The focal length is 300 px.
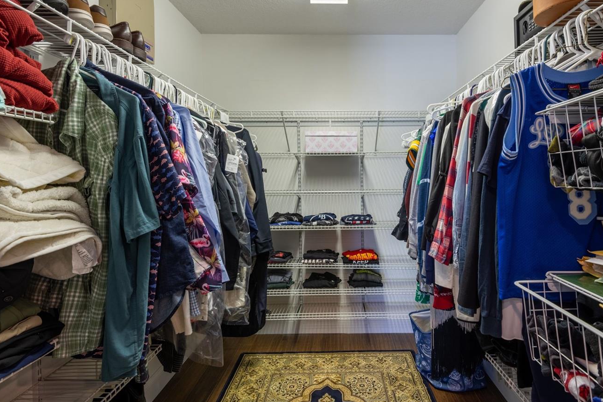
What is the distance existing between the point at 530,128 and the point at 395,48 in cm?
209

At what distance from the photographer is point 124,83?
1.11 meters

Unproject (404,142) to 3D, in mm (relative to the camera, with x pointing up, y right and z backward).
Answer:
(460, 812, -2353)

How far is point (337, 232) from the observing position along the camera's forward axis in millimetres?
2715

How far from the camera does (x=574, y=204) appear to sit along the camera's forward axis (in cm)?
93

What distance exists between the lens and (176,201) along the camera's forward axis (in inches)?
39.6

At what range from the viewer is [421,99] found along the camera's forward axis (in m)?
2.69

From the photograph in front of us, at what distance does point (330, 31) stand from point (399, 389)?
279cm

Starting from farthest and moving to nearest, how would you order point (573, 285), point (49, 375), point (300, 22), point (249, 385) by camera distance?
point (300, 22) → point (249, 385) → point (49, 375) → point (573, 285)

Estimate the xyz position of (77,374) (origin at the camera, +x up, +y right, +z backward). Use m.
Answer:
(-0.68, -0.88, -1.22)

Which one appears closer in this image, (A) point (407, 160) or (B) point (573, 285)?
(B) point (573, 285)

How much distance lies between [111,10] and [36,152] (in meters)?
1.23

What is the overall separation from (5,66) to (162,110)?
42 centimetres

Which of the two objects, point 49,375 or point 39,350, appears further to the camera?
point 49,375

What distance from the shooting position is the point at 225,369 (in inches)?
83.3

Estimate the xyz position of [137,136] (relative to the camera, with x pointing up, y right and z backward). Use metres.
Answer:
(0.20, -0.51, -0.96)

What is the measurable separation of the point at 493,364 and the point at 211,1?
2.82m

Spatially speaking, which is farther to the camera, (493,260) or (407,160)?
(407,160)

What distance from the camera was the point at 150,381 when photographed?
6.03 feet

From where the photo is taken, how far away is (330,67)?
2.72m

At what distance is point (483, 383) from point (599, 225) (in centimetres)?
137

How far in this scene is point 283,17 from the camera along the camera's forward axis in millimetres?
2459

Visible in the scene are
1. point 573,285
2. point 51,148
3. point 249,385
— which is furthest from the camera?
point 249,385
